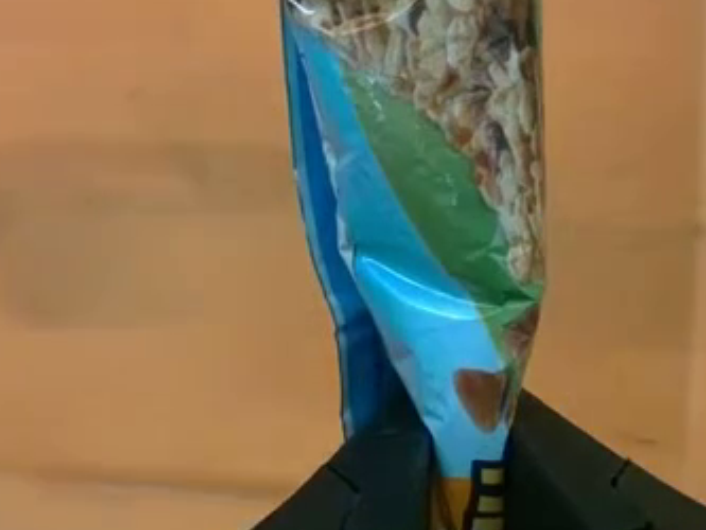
Query: What distance is there between the spot at column 227, row 465 and the granola bar near column 418, row 236? [mm] Roughly is fine.
Result: 144
Query: Is the spot at column 675, row 98 less than 73 mm from the camera? True or false?
Result: false
Query: Can you tell if the spot at column 656, row 471 is closer to the camera than the spot at column 389, row 11? True or false?
Result: false
Query: Need to know how much deeper the spot at column 567, row 39 is than the spot at column 355, row 507. [mm] Roughly is fine.
Result: 119
Query: For the log: distance between the spot at column 656, row 471 and the spot at column 567, row 39? [mm] Roughly is fine.
Result: 119
Query: What's the z-distance of the granola bar near column 418, row 236 from the camera? [mm] Roughly is fine.
Result: 84
Query: What's the camera's distance to the spot at column 174, row 509? [mm] Roughly is fine.
Result: 210
